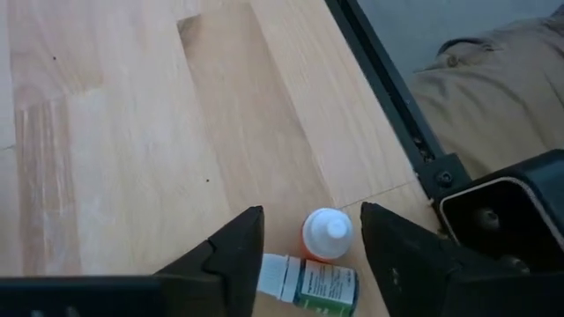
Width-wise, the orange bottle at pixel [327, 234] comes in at 17 mm.
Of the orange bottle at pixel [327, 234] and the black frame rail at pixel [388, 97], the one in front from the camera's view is the orange bottle.
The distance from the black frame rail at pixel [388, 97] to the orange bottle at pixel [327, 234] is 95 mm.
